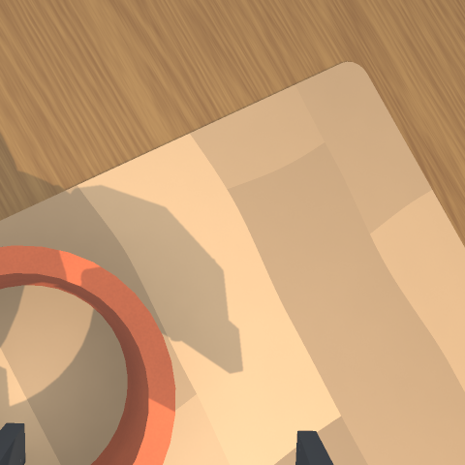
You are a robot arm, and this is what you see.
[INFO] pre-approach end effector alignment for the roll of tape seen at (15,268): left: 4.2 cm and up: 6.1 cm
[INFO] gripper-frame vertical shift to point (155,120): up: 11.0 cm
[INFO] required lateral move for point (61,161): left
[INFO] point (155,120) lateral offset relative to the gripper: left: 0.6 cm
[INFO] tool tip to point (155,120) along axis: 7.2 cm
